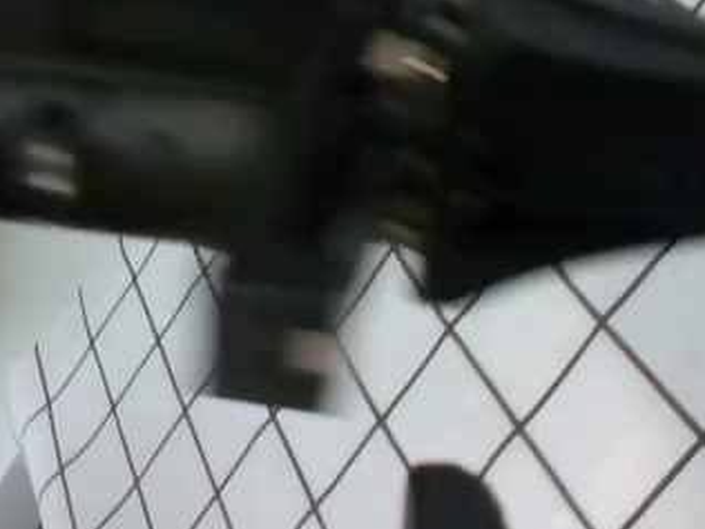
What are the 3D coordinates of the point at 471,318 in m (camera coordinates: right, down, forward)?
(0.037, 0.016, 0.426)

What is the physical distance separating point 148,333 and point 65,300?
10.0 cm

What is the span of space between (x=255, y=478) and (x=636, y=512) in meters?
0.17

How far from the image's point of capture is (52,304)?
67.7 centimetres

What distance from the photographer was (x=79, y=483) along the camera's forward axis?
0.59 metres

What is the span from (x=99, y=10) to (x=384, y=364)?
0.26 meters

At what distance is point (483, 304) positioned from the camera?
1.395 ft

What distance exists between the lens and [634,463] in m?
0.36

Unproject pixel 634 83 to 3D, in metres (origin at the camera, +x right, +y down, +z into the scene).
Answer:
(0.040, -0.026, 0.195)

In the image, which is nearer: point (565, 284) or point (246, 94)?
point (246, 94)

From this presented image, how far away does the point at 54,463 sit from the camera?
0.61 m

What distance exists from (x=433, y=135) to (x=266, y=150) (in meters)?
0.03

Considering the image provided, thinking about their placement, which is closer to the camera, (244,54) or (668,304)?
(244,54)

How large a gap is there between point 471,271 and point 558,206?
1.8 cm

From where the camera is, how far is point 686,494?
349 mm

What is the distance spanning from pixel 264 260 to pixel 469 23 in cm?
4.7

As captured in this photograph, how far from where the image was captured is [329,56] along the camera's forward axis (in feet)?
0.65

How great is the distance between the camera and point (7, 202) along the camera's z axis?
0.20 metres

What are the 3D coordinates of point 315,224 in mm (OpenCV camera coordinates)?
(-6, -6, 204)

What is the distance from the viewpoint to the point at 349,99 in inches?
7.93

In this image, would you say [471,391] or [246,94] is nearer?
[246,94]
